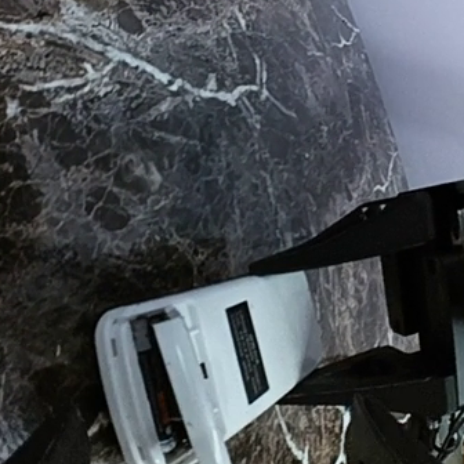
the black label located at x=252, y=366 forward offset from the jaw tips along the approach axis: 6 cm
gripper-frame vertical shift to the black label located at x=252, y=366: down: 5 cm
